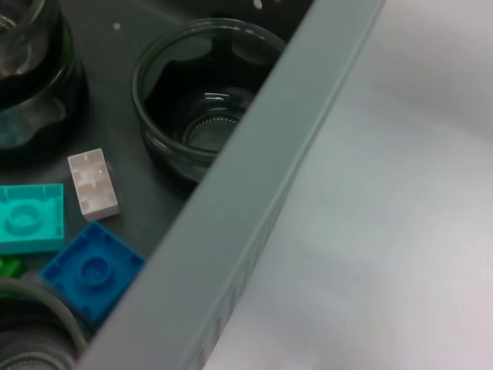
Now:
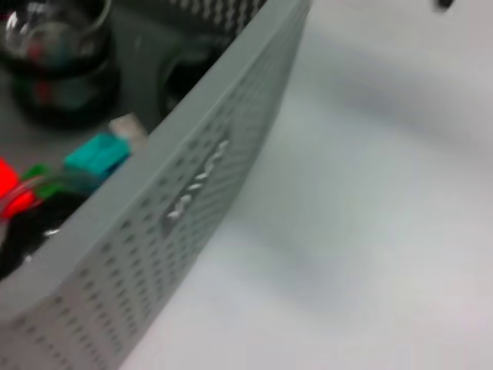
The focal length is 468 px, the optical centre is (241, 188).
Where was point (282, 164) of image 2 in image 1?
[319, 208]
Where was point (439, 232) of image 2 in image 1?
out of view
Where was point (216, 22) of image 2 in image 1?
out of view
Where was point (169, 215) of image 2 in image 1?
out of view
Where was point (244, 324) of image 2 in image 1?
out of view
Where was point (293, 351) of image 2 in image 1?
out of view
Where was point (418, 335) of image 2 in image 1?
out of view
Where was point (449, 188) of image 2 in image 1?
out of view
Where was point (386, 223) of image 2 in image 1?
[475, 297]
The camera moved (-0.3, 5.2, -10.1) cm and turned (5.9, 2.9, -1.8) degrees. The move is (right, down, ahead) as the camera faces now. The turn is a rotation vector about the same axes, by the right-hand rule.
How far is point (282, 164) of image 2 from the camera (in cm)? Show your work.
Same point in image 1: (319, 208)
Lens distortion: small
Corrected for the turn = (319, 208) rotated by (-5.9, -2.9, 1.8) degrees = (294, 258)
Disparity in y = 258 - 164 = 94 px
Pixels from centre = 258 - 188 = 70 px
Depth = (focal length * move down - pixels from centre * move ahead) / disparity = (468 * 5.2 - 70 * (-10.1)) / 94 = (2433.6 - (-707)) / 94 = 3140.6 / 94 = 33.4 cm
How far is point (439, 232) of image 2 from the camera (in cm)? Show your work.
Same point in image 1: out of view, so can't triangulate
Depth by eye ≈ 31.8 cm
